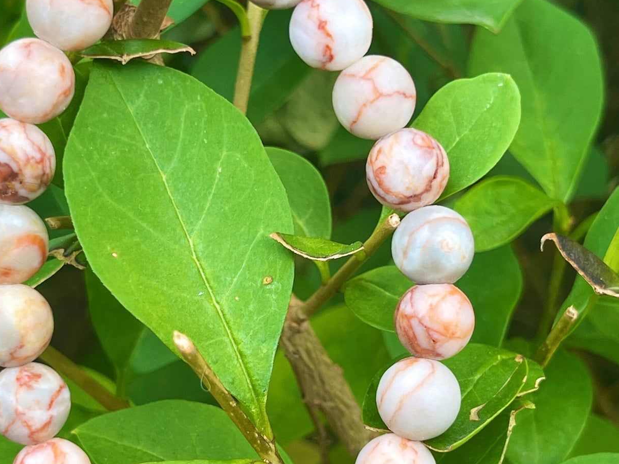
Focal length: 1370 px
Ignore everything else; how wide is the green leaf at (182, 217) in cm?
Around 1.9 centimetres.
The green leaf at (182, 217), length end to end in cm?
Around 3.7 centimetres.
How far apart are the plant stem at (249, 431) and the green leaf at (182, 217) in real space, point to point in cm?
Around 2.1 centimetres.
